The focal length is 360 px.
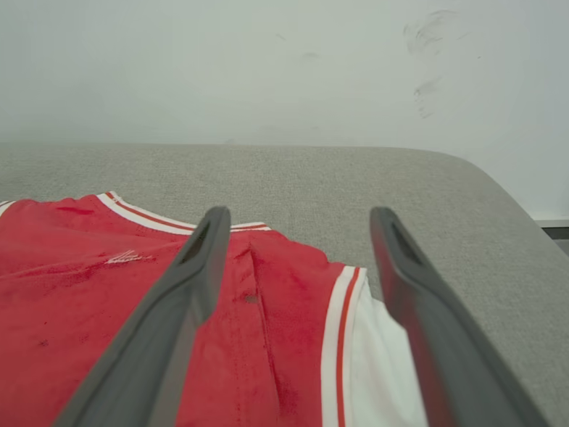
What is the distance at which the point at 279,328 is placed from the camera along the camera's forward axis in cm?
20.8

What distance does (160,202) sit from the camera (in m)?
0.330

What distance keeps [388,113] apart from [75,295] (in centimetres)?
57.2

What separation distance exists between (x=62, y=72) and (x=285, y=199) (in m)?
0.470

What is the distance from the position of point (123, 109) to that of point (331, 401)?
583mm

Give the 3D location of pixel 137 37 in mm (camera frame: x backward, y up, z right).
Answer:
(-537, 273, -227)

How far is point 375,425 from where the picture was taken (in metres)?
0.195

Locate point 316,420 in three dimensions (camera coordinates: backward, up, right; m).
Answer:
(-0.182, -0.105, 0.016)

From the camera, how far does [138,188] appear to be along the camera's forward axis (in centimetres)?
35.0

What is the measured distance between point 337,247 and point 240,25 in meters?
0.411

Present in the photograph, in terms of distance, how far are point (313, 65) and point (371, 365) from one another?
49.1 centimetres

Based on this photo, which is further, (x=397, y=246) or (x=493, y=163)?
(x=493, y=163)

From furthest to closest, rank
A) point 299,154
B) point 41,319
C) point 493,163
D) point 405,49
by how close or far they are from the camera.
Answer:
point 493,163 > point 405,49 > point 299,154 > point 41,319

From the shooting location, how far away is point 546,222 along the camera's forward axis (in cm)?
80.9

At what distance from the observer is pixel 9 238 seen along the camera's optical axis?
0.259m

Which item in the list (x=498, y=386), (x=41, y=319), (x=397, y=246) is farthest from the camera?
(x=41, y=319)

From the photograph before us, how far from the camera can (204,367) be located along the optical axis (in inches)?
7.18

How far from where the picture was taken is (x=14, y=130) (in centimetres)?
61.9

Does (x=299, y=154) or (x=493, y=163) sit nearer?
(x=299, y=154)

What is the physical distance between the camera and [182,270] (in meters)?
0.084

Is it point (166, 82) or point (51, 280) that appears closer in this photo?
point (51, 280)

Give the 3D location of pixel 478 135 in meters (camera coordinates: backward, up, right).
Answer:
(-0.666, 0.153, 0.378)

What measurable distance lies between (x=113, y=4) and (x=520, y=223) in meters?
0.607
